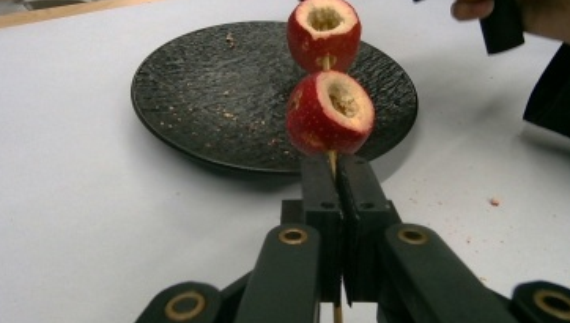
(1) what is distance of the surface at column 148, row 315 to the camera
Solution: Looks like 5.5 centimetres.
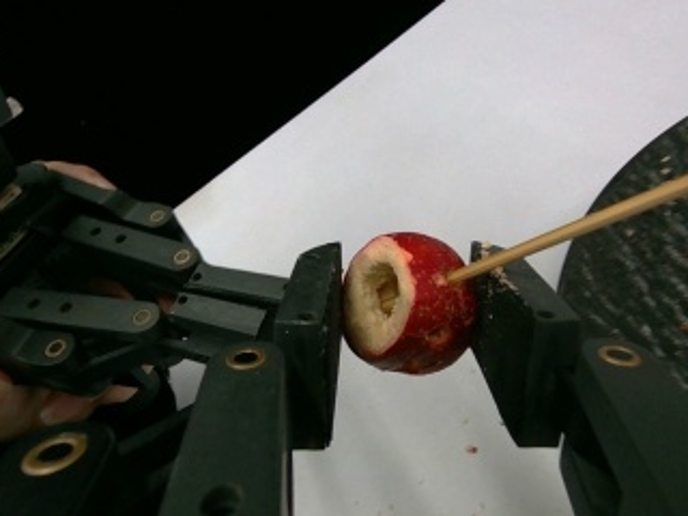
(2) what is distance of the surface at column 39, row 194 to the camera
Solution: Looks like 17.4 centimetres.
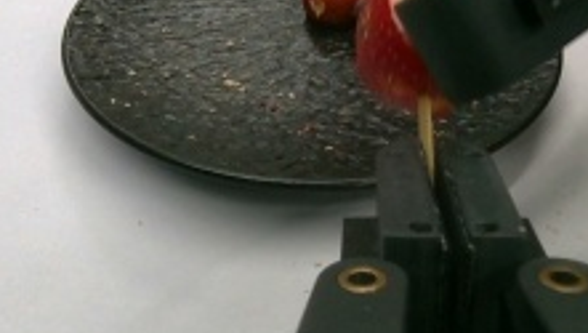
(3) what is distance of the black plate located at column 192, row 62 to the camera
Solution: Looks like 24.6 centimetres.
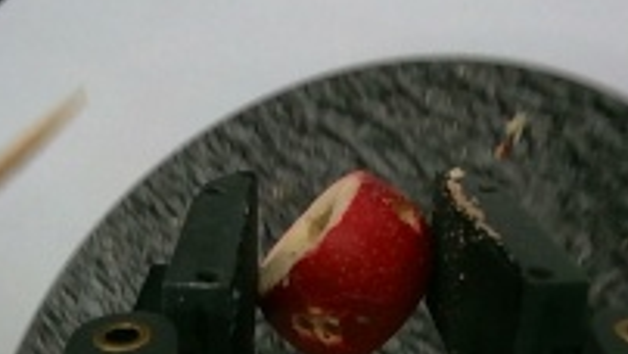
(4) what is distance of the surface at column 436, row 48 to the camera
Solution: Looks like 25.5 centimetres.
